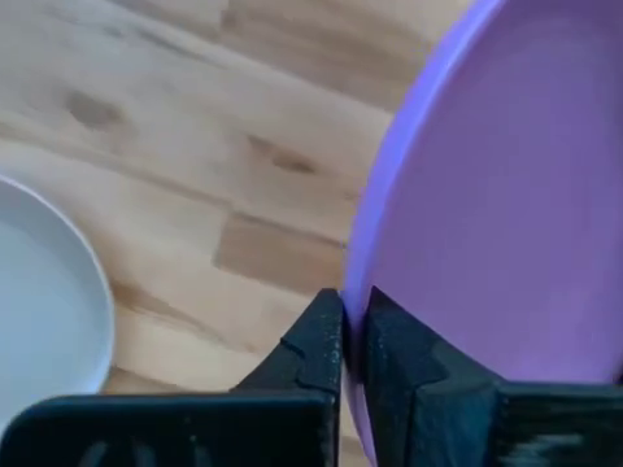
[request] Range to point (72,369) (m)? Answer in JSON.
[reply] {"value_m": 0.279}
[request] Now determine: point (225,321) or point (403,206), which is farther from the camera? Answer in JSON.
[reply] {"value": "point (225,321)"}
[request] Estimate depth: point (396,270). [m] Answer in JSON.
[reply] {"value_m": 0.116}
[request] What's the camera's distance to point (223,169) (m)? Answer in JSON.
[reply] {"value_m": 0.271}
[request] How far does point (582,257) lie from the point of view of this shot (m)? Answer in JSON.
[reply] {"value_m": 0.157}
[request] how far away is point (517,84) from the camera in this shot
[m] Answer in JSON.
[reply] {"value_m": 0.117}
